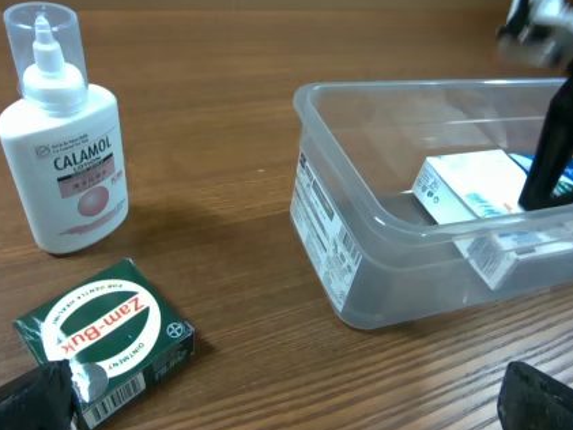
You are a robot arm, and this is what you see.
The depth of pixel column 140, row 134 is 0.375 metres.
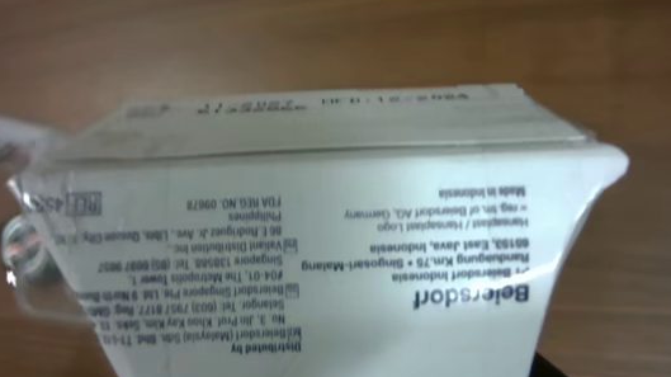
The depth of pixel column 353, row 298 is 0.061 metres.
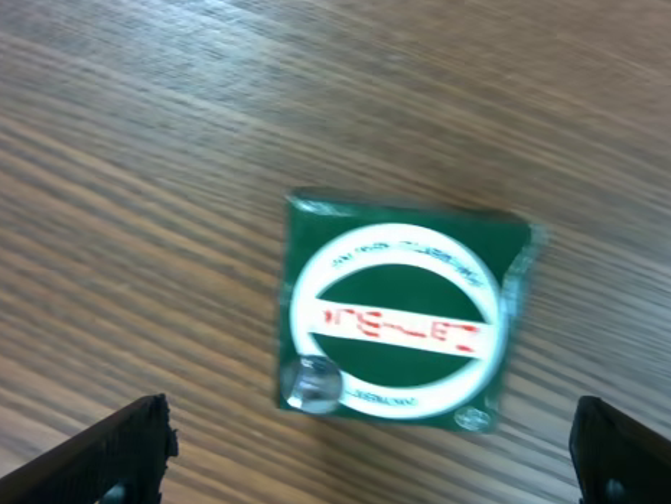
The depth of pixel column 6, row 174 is 0.152 metres.
